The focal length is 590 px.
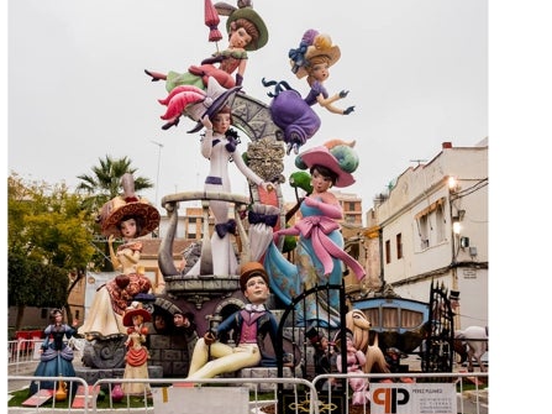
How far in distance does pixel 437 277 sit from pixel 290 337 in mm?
9607

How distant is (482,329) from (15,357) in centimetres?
1137

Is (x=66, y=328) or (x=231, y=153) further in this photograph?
(x=231, y=153)

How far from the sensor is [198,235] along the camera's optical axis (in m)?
33.5

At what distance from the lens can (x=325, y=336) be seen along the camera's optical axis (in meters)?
8.74

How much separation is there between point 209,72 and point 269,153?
2.03 m

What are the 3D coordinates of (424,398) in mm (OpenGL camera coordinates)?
(1283, -1662, -5223)

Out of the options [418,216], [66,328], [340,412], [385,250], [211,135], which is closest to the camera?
[340,412]

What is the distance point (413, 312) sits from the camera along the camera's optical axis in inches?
512

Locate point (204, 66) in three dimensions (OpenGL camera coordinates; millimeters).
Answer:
(-1414, 2780, -11666)

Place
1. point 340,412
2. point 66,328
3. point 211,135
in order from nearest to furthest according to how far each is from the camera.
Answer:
point 340,412
point 66,328
point 211,135

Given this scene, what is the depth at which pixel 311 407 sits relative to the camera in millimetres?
4306

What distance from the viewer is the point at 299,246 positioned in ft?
32.7

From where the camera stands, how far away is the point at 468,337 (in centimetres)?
1050

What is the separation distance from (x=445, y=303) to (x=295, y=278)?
287cm

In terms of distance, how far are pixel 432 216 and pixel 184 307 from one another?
36.2 feet

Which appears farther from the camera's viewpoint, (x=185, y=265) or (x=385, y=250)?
(x=385, y=250)

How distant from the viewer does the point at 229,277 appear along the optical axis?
9.03m

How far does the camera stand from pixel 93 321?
8631mm

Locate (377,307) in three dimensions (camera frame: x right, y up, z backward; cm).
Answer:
(221, -219, -1312)

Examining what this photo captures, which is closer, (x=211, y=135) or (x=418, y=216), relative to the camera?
(x=211, y=135)

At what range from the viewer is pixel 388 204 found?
2358 centimetres

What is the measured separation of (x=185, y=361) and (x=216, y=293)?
4.14 feet
